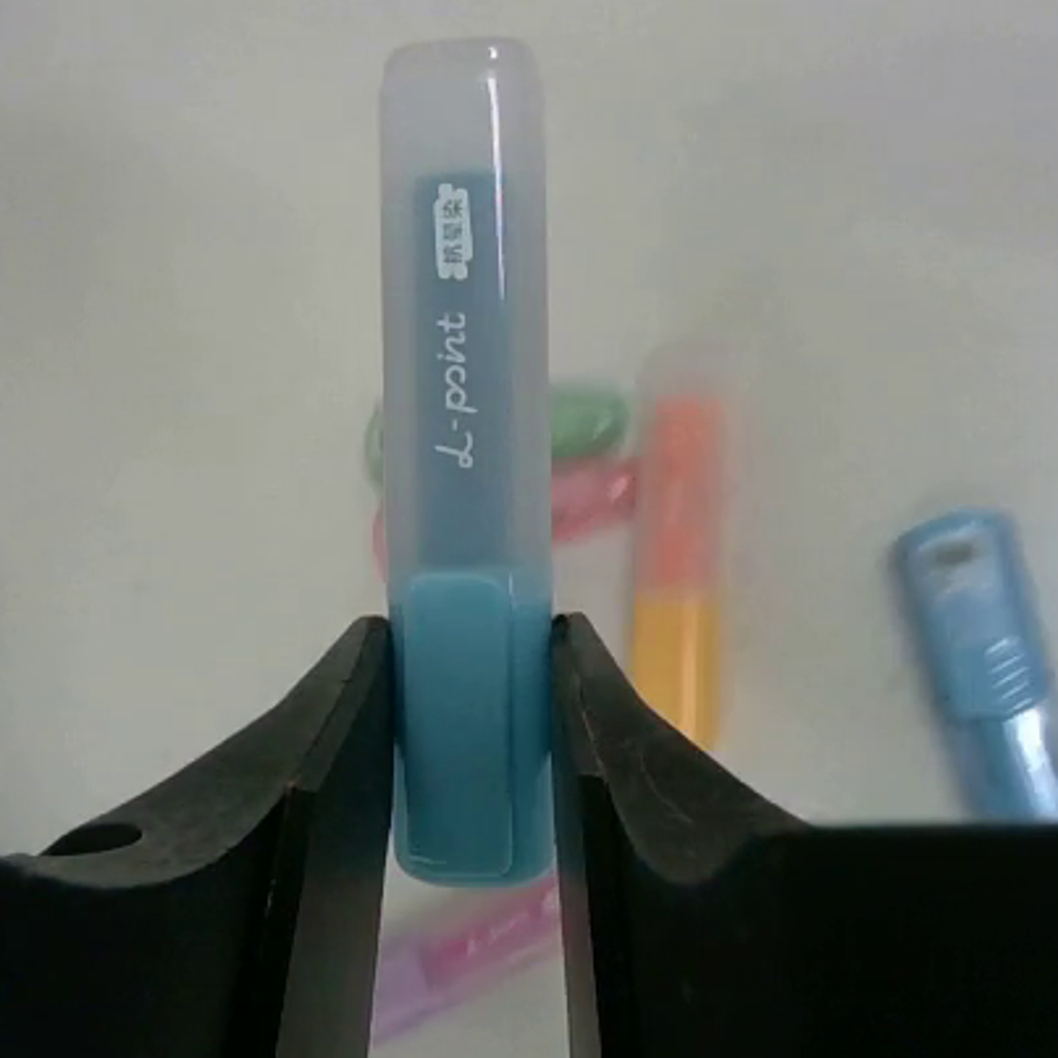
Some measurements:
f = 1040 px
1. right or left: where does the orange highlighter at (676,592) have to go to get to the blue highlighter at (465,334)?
left
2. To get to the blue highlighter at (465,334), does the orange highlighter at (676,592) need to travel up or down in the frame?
up
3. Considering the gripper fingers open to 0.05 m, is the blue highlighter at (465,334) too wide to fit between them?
no
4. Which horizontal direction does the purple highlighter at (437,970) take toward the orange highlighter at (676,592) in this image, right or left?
right
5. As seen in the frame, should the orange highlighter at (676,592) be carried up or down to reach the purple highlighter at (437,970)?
down
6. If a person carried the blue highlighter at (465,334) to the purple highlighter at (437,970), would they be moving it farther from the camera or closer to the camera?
farther
